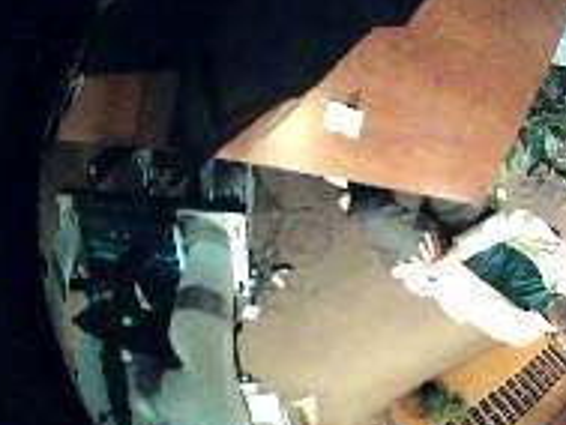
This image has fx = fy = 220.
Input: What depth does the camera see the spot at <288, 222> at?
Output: 127.7 cm
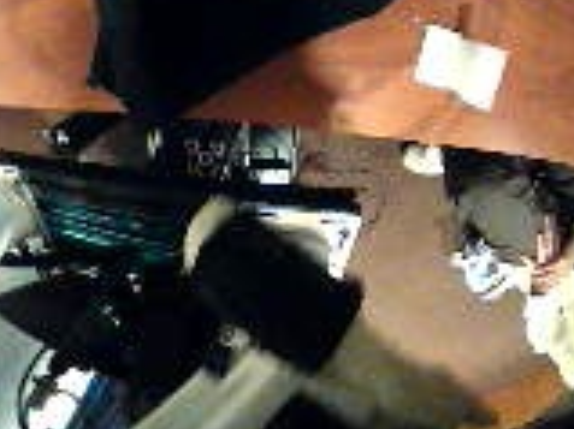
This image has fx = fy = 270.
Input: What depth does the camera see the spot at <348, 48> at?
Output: 15.1 cm
